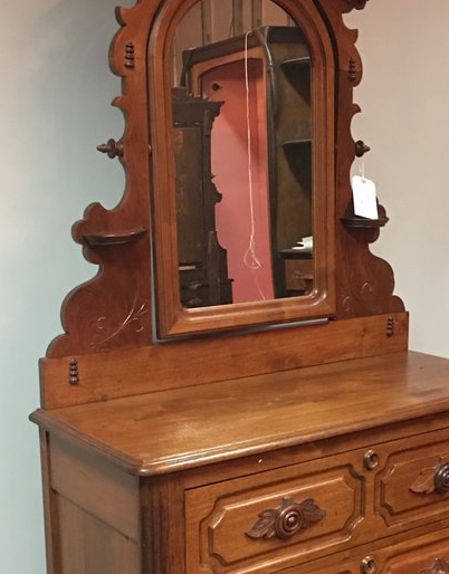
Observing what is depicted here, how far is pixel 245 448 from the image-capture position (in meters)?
1.48

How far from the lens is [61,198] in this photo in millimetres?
1981

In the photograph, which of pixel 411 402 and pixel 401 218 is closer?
pixel 411 402

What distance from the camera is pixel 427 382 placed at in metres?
1.89

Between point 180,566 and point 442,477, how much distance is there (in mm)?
587

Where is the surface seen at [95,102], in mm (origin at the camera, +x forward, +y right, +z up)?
(1993, -262, 373)

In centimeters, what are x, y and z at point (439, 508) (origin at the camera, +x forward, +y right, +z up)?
(180, 42, -43)

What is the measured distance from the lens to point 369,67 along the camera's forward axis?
2.39 m

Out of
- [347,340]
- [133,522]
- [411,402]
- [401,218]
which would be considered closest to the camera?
[133,522]

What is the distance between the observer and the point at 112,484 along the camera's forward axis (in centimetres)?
152

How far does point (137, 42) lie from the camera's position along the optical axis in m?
1.74

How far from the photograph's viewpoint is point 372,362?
2080mm

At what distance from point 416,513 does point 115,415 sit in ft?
1.96

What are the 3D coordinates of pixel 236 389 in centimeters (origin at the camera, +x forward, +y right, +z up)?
(183, 2, -20)

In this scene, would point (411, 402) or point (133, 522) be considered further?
point (411, 402)

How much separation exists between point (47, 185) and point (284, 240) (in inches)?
19.3

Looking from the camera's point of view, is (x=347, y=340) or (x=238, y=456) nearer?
(x=238, y=456)

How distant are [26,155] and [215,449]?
2.59 feet

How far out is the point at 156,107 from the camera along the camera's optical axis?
175 centimetres

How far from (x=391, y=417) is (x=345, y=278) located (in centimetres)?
47

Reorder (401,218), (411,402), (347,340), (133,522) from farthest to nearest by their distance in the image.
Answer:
(401,218), (347,340), (411,402), (133,522)

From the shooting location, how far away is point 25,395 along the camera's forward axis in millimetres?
1972

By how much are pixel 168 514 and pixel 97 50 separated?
1.00 metres
